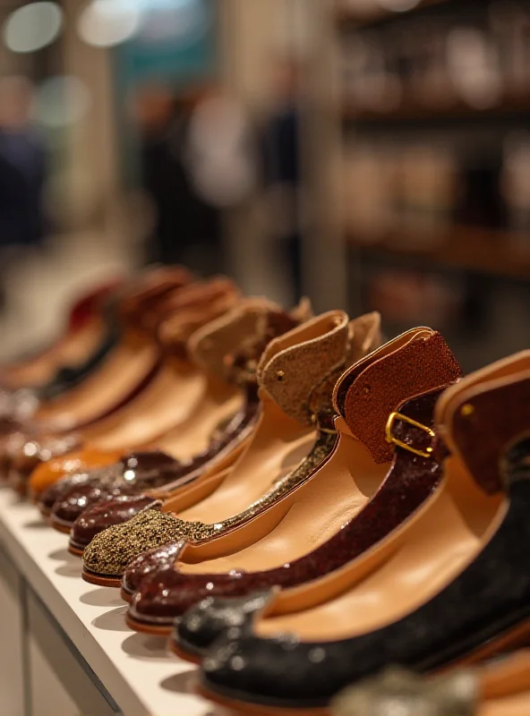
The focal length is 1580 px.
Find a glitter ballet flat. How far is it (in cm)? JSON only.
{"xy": [258, 462], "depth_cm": 96.8}
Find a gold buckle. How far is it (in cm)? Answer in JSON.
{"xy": [404, 444], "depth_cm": 79.0}
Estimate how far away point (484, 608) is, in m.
0.712
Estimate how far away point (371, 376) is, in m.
0.810
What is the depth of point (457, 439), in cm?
73.2
